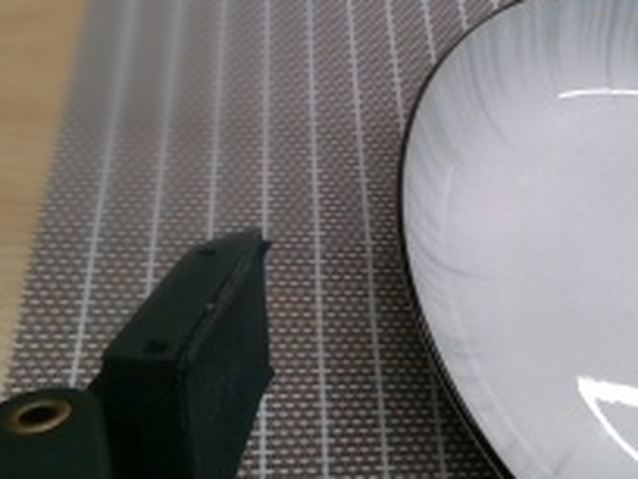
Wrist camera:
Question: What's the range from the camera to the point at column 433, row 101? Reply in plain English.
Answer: The point at column 433, row 101 sits about 0.159 m away.

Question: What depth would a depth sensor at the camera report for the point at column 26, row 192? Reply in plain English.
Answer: The depth is 0.166 m.

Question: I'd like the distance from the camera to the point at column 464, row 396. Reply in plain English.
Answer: The point at column 464, row 396 sits about 0.122 m away.

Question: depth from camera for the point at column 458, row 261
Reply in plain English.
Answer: It's roughly 0.159 m from the lens.

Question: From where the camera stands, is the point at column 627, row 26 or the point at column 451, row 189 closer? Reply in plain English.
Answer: The nearer one is the point at column 451, row 189.

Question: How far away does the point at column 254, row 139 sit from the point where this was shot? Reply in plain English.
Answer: Approximately 0.182 m.

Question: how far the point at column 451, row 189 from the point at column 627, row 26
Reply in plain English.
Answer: About 0.085 m apart.

